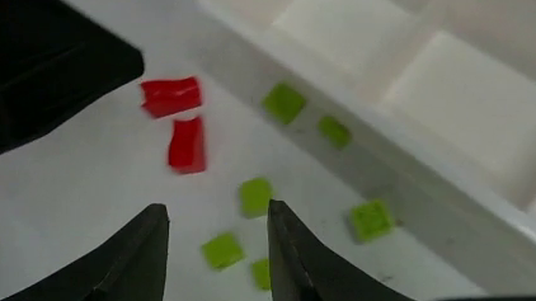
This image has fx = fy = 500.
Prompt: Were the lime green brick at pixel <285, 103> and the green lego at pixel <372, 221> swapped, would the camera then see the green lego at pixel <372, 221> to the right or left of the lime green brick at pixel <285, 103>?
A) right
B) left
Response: B)

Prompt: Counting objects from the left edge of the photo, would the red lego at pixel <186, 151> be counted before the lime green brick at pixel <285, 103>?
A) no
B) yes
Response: B)

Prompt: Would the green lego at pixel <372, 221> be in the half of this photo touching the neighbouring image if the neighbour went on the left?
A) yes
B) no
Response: B)

